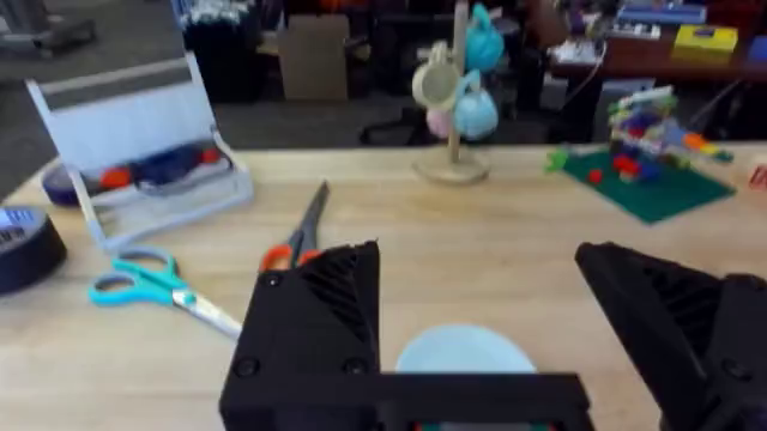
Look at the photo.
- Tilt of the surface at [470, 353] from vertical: 84 degrees
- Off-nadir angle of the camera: 54 degrees
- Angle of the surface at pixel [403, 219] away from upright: 90 degrees
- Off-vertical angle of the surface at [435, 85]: 21 degrees
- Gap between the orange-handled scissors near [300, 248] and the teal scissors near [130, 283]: 2.4 inches
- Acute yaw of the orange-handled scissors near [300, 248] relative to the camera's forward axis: 20 degrees
